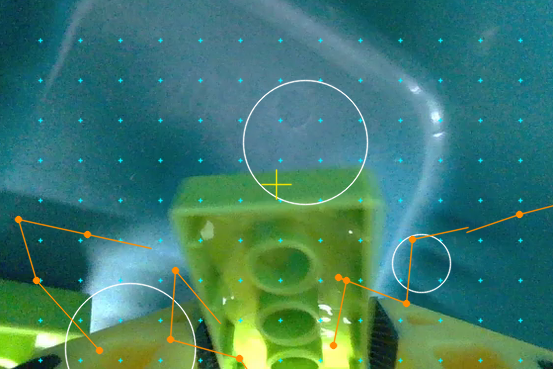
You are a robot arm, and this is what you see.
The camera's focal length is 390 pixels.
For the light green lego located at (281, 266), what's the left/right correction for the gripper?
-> 0.3 cm to the left
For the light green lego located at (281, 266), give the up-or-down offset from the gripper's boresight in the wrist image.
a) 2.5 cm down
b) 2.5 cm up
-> b
